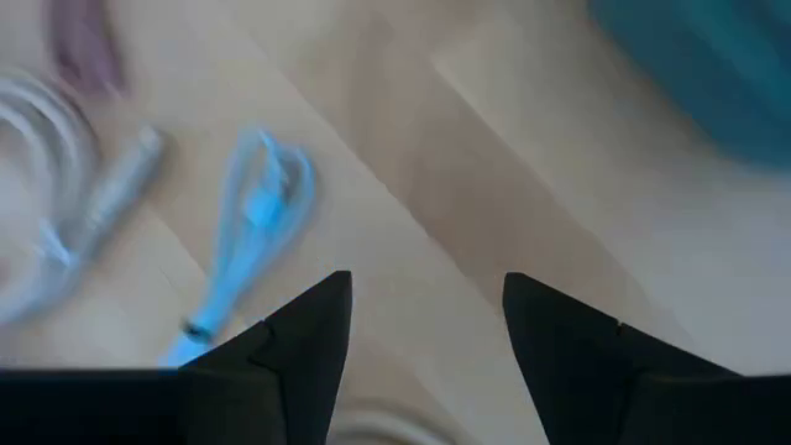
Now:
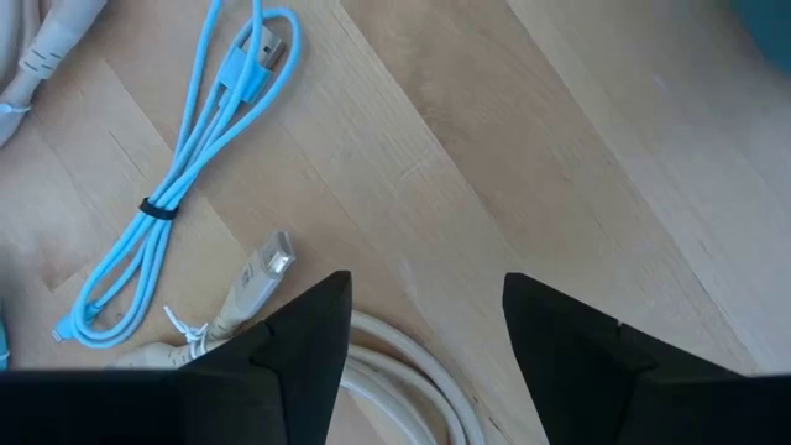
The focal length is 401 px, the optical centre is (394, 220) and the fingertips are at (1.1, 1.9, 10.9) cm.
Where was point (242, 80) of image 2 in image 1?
[267, 215]
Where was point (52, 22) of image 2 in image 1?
[113, 182]
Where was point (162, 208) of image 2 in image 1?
[203, 330]
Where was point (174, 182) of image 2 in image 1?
[213, 306]
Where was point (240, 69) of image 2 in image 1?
[264, 207]
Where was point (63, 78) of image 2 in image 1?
[120, 233]
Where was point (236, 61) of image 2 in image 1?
[258, 199]
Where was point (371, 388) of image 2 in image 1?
out of view
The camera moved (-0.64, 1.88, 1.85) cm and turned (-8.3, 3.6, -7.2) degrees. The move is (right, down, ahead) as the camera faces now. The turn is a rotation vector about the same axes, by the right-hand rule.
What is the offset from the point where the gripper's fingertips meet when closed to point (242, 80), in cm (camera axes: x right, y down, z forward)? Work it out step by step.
Same point in image 1: (267, 215)
Lens distortion: small
With the camera's turn undone = (267, 215) rotated by (8.3, -3.6, 7.2) degrees = (242, 138)
Disparity in y = 138 − 80 = 58 px
Pixels from centre = 138 − 220 = -82 px
Depth = (focal length × move down − pixels from centre × move ahead) / disparity = (401 × 1.88 − (-82) × 1.85) / 58 = (753.88 − (-151.7)) / 58 = 905.58 / 58 = 15.6 cm
Right of the camera = (x − centre x) × depth / focal length = (242 − 394) × 15.6 / 401 = -5.9 cm
Down from the camera = (y − centre y) × depth / focal length = (80 − 220) × 15.6 / 401 = -5.4 cm
Offset = (right, down, depth) − fingertips = (-5.9, -5.4, 15.6) − (1.1, 1.9, 10.9) = (-7.0, -7.3, 4.7) cm
Would the fingertips close on that exact spot? no
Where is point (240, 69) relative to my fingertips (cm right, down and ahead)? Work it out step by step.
Same point in image 1: (264, 207)
Lens distortion: small
With the camera's turn undone = (264, 207) rotated by (8.3, -3.6, 7.2) degrees = (239, 129)
Disparity in y = 129 − 69 = 60 px
Pixels from centre = 129 − 220 = -91 px
Depth = (focal length × move down − pixels from centre × move ahead) / disparity = (401 × 1.88 − (-91) × 1.85) / 60 = (753.88 − (-168.35)) / 60 = 922.23 / 60 = 15.4 cm
Right of the camera = (x − centre x) × depth / focal length = (240 − 394) × 15.4 / 401 = -5.9 cm
Down from the camera = (y − centre y) × depth / focal length = (69 − 220) × 15.4 / 401 = -5.8 cm
Offset = (right, down, depth) − fingertips = (-5.9, -5.8, 15.4) − (1.1, 1.9, 10.9) = (-7.0, -7.7, 4.5) cm
Would the fingertips close on that exact spot? no
